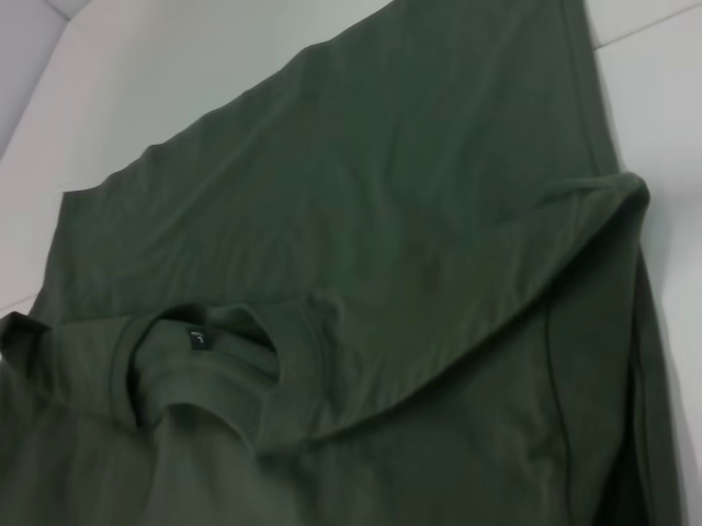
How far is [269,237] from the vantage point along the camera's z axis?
16.94 inches

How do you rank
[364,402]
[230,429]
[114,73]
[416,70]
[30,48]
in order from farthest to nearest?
[30,48] → [114,73] → [416,70] → [230,429] → [364,402]

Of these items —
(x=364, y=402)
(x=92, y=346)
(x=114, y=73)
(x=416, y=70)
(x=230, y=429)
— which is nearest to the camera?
(x=364, y=402)

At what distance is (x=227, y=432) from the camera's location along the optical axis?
361 mm

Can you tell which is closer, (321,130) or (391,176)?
(391,176)

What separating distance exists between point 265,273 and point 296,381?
9.1 cm

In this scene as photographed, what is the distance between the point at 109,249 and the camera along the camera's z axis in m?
0.572

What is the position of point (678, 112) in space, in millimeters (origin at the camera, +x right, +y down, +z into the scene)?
(139, -67, 290)

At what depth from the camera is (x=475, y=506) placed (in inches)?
9.81

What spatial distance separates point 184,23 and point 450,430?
639 mm

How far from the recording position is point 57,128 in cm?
86.8

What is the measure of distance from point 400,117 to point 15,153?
734 mm

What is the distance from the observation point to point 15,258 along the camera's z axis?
728 mm

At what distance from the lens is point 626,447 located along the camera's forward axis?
0.783 feet

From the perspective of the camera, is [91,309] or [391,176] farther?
[91,309]

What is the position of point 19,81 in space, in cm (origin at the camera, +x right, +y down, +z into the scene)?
(-52.5, -28.8, 104.3)

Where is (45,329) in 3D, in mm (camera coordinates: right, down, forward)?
(-256, 52, 551)

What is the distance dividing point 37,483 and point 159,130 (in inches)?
13.58

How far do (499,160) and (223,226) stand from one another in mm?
218

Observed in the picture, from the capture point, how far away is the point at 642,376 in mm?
245

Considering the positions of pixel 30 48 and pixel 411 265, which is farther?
pixel 30 48

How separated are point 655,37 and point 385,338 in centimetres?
19.2

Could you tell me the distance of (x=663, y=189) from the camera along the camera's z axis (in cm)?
27.7
